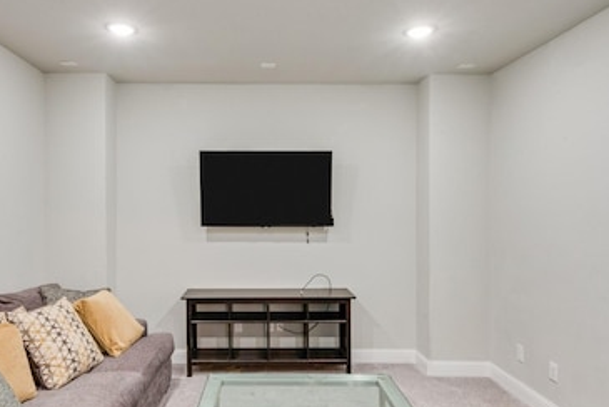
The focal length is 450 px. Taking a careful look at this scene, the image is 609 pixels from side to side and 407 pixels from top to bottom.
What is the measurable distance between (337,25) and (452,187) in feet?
5.88

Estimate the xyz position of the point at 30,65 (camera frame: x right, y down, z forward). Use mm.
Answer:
(-2155, -1082, 3399)

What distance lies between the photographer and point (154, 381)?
2846 mm

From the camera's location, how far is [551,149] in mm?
3094

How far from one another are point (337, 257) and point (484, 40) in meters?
2.10

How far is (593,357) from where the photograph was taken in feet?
8.95

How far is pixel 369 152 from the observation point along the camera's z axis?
13.5 feet

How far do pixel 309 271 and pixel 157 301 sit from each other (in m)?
1.39

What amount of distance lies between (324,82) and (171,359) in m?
2.70

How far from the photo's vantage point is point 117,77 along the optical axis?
12.5 ft

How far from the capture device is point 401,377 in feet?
12.5

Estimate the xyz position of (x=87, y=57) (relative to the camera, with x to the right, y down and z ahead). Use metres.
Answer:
(-1.63, -1.09, 3.27)

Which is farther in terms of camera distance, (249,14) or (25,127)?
(25,127)

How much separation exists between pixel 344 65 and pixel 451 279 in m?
1.97

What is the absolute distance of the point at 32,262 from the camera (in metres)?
3.41

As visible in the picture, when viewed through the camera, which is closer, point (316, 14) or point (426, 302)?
point (316, 14)

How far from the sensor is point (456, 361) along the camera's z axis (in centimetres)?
386

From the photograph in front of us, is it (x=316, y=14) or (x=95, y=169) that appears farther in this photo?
(x=95, y=169)

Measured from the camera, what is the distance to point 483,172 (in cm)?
388

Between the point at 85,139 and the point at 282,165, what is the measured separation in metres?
1.68

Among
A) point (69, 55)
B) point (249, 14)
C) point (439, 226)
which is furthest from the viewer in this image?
point (439, 226)

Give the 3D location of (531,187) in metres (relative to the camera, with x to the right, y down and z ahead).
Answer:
(1.62, -0.11, 3.31)

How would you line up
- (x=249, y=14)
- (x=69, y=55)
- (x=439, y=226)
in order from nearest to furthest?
(x=249, y=14) → (x=69, y=55) → (x=439, y=226)
